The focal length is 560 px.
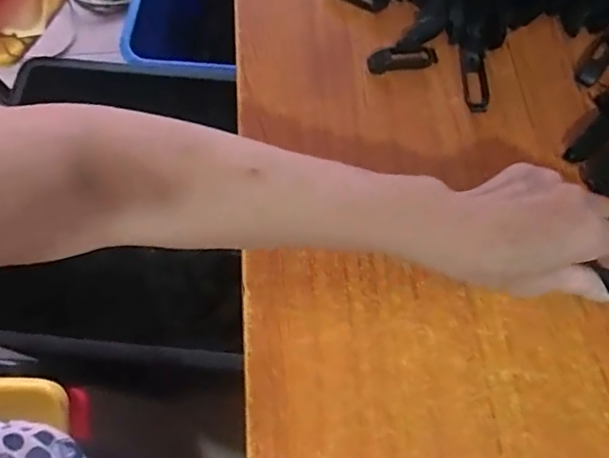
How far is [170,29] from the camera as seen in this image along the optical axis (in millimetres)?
1162

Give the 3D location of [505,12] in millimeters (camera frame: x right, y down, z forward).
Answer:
(169, -181, 467)

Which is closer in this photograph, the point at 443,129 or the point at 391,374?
the point at 391,374

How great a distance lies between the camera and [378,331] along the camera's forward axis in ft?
1.234

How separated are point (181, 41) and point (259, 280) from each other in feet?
3.041

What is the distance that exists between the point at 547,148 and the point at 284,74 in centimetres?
21.3

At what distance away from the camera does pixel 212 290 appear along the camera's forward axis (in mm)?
956

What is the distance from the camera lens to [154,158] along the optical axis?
0.292m

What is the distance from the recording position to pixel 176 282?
95.0 cm

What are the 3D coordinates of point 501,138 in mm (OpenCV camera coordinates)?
(152, -69, 428)

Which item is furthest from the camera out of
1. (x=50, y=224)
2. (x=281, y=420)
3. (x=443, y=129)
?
(x=443, y=129)

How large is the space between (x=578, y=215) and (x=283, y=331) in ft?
0.643

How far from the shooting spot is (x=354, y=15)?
47.7 cm

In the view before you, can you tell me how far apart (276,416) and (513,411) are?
0.151 meters

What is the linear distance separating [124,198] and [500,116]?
29.7cm

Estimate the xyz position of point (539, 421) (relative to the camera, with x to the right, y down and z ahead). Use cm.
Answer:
(15.0, 12.3, 35.5)

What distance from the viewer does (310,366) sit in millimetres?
367

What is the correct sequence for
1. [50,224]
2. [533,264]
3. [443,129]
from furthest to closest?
1. [443,129]
2. [533,264]
3. [50,224]

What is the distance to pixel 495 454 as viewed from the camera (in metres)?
0.346

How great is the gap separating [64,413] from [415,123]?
0.425 metres

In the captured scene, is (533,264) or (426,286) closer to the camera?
(533,264)

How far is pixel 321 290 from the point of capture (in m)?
0.385

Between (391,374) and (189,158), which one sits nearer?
(189,158)
